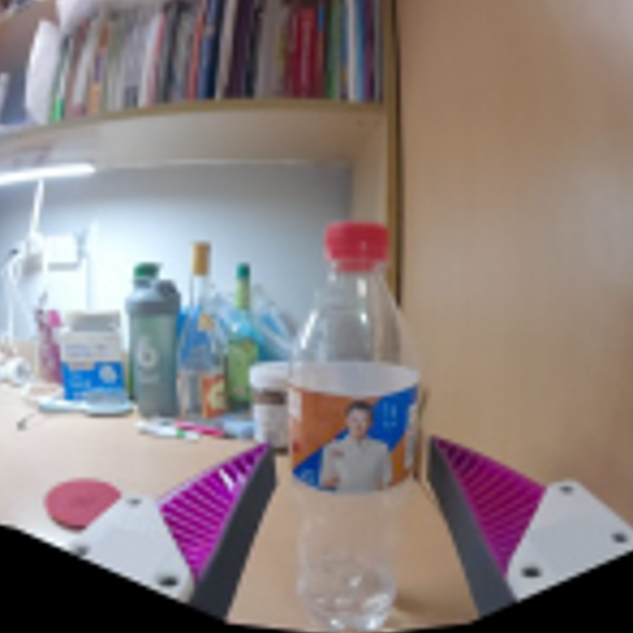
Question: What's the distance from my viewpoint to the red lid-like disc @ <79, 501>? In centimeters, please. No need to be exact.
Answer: Approx. 29 cm.

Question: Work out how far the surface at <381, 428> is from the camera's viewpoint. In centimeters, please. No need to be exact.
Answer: Approx. 15 cm.

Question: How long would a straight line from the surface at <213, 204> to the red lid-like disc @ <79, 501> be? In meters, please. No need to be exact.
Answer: Approx. 0.70 m.

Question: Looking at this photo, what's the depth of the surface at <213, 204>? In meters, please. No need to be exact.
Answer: Approx. 0.83 m.

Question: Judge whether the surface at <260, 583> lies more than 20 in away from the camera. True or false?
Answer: False.

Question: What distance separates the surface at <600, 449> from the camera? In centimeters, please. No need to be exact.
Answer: Approx. 15 cm.

